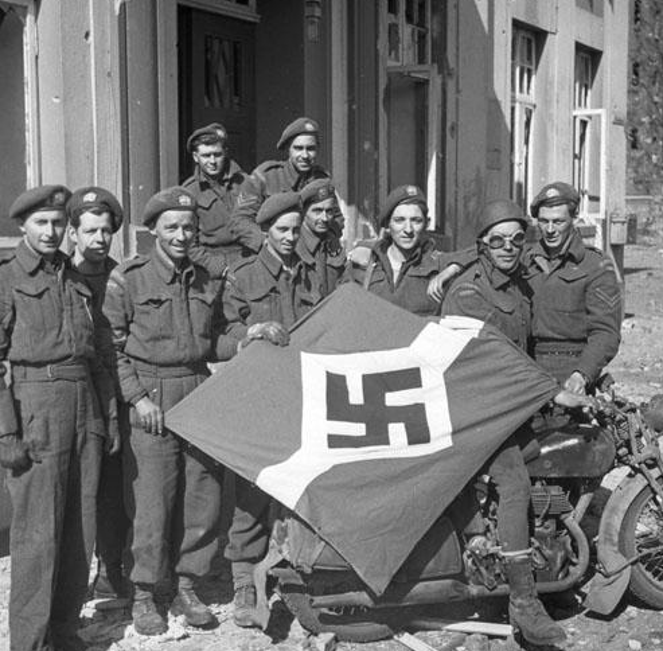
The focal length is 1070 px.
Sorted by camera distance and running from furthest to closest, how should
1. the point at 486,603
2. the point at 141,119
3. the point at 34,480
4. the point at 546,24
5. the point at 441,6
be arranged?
the point at 546,24
the point at 441,6
the point at 141,119
the point at 486,603
the point at 34,480

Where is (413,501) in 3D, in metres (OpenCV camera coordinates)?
(0.33, 0.72, 4.34)

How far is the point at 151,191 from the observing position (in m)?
6.53

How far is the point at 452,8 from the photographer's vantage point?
10500mm

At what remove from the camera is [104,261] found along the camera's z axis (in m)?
4.77

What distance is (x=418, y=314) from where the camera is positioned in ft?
17.7

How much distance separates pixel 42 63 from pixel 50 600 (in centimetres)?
321

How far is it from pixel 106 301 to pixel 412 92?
6349 mm

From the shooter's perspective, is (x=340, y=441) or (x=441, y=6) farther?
(x=441, y=6)

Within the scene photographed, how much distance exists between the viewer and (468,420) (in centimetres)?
447

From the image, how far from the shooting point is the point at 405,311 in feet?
15.4

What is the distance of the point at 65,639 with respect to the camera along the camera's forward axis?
4.39m

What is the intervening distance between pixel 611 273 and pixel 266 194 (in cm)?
214

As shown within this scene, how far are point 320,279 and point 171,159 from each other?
185 centimetres

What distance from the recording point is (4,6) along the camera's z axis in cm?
589

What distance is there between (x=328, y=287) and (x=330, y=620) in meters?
1.71

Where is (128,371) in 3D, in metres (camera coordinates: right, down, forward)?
(-0.87, 0.20, 4.55)

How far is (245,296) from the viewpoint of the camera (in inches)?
197

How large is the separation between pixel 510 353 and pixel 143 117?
300 cm

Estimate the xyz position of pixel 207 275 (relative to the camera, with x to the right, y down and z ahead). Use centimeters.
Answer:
(-56, -23, 485)

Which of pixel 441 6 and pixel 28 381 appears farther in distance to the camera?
pixel 441 6

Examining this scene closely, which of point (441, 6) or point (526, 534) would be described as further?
point (441, 6)

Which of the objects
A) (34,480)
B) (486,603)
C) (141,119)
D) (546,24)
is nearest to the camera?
(34,480)
